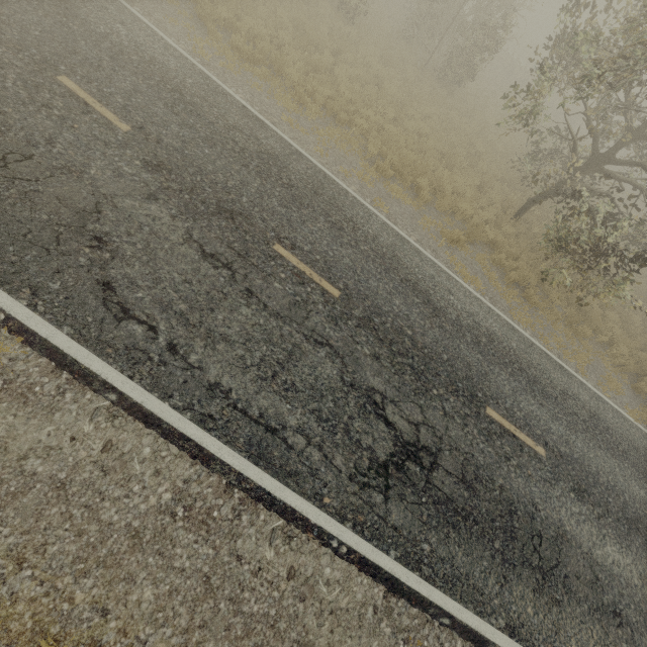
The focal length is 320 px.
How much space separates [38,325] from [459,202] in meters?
12.2

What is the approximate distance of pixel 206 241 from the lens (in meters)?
5.80

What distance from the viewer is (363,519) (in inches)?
191

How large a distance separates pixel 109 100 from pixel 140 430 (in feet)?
20.9

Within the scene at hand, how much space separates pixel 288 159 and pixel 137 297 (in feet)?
17.8

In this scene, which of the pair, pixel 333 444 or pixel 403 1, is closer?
pixel 333 444

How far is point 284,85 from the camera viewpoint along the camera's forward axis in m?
10.4

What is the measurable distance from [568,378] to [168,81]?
13.1 m

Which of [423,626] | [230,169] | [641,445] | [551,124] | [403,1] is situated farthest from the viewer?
[551,124]

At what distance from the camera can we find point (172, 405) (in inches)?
174

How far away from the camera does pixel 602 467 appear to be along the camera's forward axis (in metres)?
8.01

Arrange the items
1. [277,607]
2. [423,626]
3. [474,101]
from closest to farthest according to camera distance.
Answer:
[277,607], [423,626], [474,101]

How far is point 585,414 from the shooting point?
888 cm

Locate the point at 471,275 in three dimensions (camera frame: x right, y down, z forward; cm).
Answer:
(462, -150, 1009)

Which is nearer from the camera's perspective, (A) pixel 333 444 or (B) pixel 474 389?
(A) pixel 333 444

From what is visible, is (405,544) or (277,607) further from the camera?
(405,544)

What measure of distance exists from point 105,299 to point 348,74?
12.5 meters

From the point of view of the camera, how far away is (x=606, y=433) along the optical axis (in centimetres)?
891

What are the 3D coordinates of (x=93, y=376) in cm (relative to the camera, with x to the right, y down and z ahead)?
(-297, 69, 418)

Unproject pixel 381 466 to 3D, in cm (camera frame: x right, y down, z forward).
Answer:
(96, 236, 534)

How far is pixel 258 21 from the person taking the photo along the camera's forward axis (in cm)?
1124

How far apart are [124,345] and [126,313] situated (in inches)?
19.0

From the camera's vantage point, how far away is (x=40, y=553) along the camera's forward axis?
11.0 feet
